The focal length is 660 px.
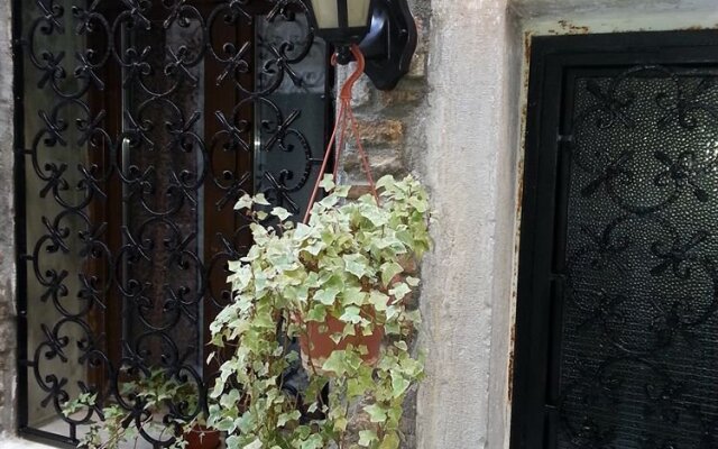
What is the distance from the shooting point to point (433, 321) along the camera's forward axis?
6.44 feet

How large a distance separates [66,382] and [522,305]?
6.55 feet

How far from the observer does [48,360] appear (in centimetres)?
301

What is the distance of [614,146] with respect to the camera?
199 centimetres

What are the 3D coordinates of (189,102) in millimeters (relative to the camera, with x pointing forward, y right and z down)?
(3264, -836, -599)

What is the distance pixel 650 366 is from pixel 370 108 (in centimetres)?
113

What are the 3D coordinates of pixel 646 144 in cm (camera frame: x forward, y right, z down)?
(196, 85, -24)

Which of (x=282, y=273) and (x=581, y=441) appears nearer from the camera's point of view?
(x=282, y=273)

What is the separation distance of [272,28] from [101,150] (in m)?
1.03

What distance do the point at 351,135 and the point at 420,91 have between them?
26 cm

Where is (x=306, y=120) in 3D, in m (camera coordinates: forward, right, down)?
(2.87, -0.23, -0.45)

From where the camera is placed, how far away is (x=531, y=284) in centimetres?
207

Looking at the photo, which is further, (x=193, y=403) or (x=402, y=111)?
(x=193, y=403)

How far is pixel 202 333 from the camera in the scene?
3.20 metres

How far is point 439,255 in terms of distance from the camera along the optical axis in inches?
76.7

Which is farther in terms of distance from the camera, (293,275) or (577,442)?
(577,442)

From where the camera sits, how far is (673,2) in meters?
1.75

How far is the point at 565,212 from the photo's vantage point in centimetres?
205

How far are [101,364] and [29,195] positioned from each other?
846mm

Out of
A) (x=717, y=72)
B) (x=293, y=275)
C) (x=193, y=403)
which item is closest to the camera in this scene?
(x=293, y=275)

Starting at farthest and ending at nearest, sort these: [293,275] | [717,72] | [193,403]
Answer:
1. [193,403]
2. [717,72]
3. [293,275]

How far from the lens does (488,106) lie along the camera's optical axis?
1.88m

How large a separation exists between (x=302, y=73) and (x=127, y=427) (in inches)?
65.5
